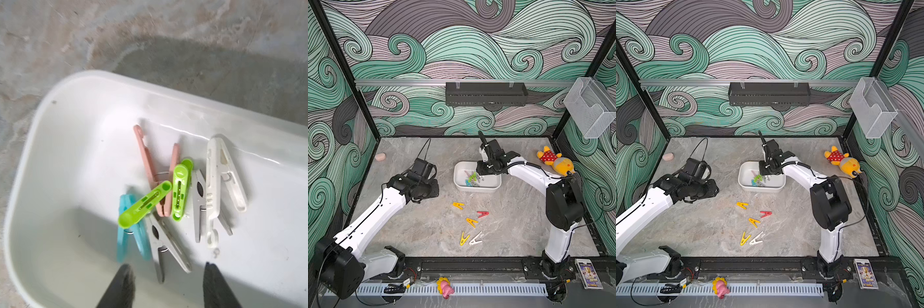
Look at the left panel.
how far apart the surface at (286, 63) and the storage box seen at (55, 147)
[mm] About 206 mm.
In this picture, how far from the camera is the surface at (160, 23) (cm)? About 21 cm.
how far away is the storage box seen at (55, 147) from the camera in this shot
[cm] About 19 cm.
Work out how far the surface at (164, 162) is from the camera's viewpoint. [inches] About 8 in.
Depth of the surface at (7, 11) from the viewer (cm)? About 26 cm.
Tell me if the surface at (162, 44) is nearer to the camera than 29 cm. Yes.
